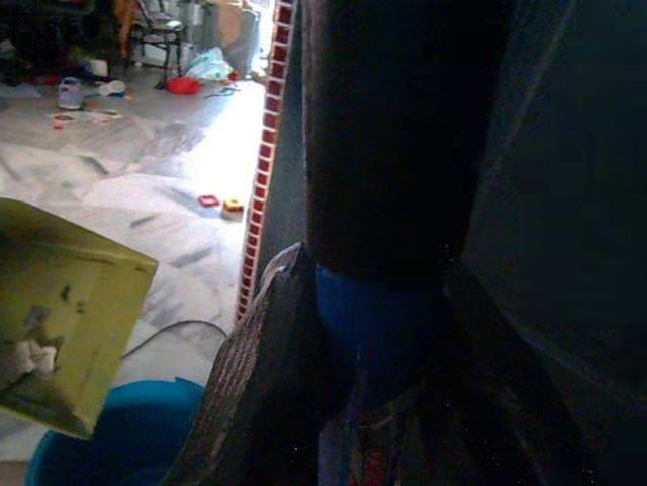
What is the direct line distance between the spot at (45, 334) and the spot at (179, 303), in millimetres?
603 mm
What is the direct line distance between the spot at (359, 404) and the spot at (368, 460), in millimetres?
15 mm
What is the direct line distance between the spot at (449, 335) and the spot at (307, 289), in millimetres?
23 mm
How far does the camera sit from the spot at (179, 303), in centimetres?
114.3 cm
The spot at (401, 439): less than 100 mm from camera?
Yes
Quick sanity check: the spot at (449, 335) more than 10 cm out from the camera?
No
